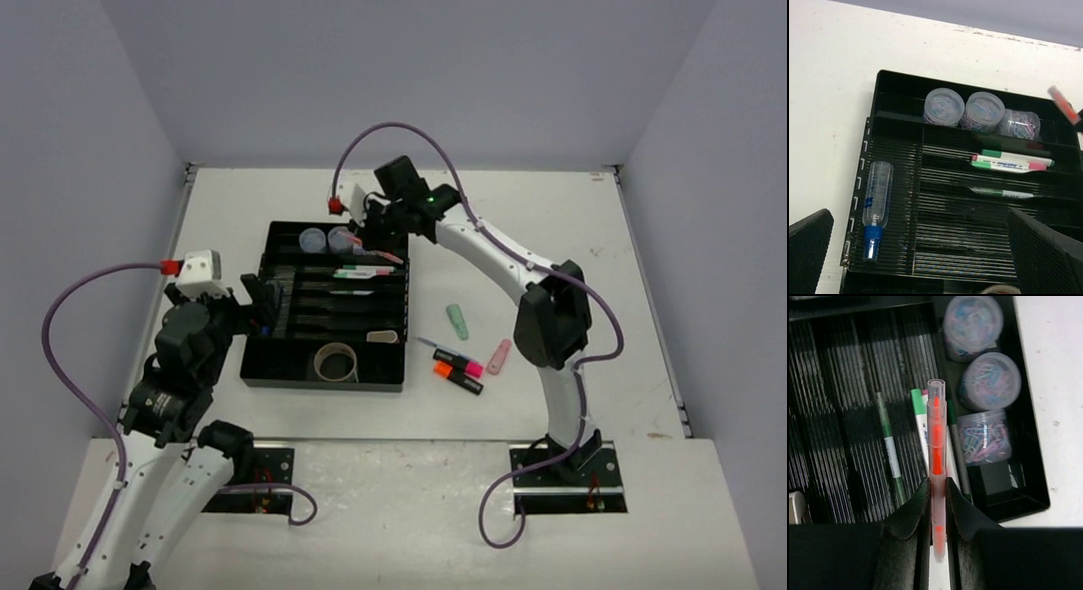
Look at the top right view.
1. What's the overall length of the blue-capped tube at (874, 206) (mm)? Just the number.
131
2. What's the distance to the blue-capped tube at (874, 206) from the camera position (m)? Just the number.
0.370
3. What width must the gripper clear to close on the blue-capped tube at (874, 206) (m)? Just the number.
0.032
